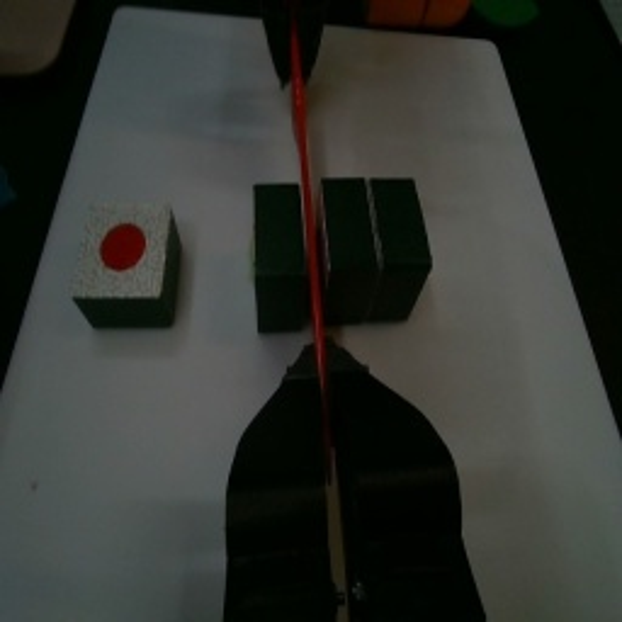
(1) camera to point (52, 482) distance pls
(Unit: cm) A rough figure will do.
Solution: Approximately 15 cm.
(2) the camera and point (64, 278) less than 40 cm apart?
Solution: yes
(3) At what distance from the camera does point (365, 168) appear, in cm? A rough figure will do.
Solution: It's roughly 22 cm from the lens.
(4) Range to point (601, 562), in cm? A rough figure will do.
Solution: Approximately 16 cm.
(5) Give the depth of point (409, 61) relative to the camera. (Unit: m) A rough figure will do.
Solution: I'd estimate 0.25 m.
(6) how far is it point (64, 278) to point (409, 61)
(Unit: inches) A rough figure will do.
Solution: 9 in or so.
